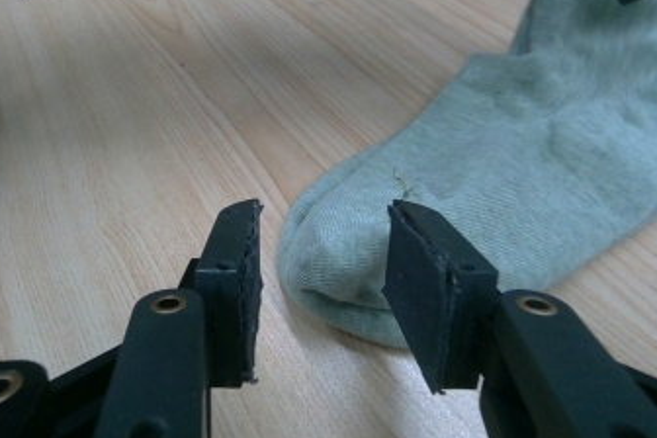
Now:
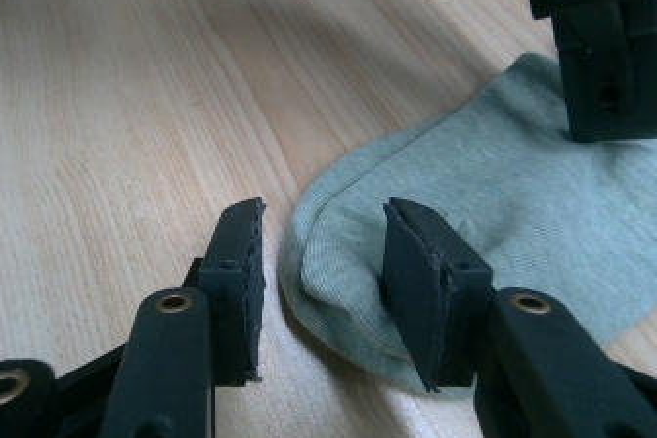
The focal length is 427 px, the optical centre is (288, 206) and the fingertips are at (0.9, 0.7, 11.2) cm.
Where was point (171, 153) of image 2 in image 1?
[188, 201]
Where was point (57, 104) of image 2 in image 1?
[97, 180]
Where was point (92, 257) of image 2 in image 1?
[141, 290]
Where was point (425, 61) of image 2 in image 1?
[382, 86]
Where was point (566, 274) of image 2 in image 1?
[514, 227]
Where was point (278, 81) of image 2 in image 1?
[264, 127]
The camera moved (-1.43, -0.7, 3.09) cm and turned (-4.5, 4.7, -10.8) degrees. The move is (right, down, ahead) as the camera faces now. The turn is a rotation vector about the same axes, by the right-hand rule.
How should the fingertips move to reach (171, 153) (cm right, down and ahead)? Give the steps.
Match in image 1: (188, 201)
Lens distortion: small
With the camera's turn undone = (188, 201) rotated by (4.5, -4.7, 10.8) degrees = (156, 144)
Parallax in x = 156 - 171 = -15 px
Pixels from centre = 156 - 288 = -132 px
Depth = (focal length · move right - pixels from centre · move ahead) / parallax = (427 · (-1.43) - (-132) · 3.09) / (-15) = (-610.61 - (-407.88)) / (-15) = -202.73 / (-15) = 13.5 cm
Right of the camera = (x - centre x) · depth / focal length = (171 - 288) · 13.5 / 427 = -3.7 cm
Down from the camera = (y - centre y) · depth / focal length = (153 - 206) · 13.5 / 427 = -1.7 cm
Offset = (right, down, depth) - fingertips = (-3.7, -1.7, 13.5) - (0.9, 0.7, 11.2) = (-4.6, -2.4, 2.3) cm
Between the fingers? no
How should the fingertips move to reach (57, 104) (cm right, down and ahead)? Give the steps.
Match in image 1: (97, 180)
Lens distortion: small
With the camera's turn undone = (97, 180) rotated by (4.5, -4.7, 10.8) degrees = (63, 104)
Parallax in x = 63 - 57 = 6 px, too small to triangulate
Estimated depth ≈ 14.0 cm
Right of the camera = (x - centre x) · depth / focal length = (57 - 288) · 14.0 / 427 = -7.6 cm
Down from the camera = (y - centre y) · depth / focal length = (104 - 206) · 14.0 / 427 = -3.3 cm
Offset = (right, down, depth) - fingertips = (-7.6, -3.3, 14.0) - (0.9, 0.7, 11.2) = (-8.5, -4.0, 2.8) cm
Between the fingers? no
